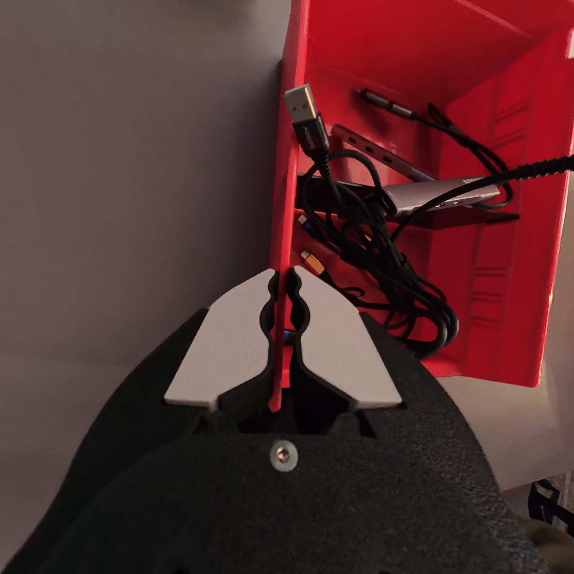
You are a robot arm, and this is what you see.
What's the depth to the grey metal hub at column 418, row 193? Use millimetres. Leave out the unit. 162
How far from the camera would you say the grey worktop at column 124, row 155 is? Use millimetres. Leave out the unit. 187
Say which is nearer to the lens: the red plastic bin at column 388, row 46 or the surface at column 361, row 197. surface at column 361, row 197
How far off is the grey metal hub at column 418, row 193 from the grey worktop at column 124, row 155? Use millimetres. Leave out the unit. 220
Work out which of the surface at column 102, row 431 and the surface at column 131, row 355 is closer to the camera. surface at column 102, row 431
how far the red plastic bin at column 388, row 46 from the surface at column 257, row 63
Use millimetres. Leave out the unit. 109
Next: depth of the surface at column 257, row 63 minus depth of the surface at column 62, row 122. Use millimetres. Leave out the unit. 34
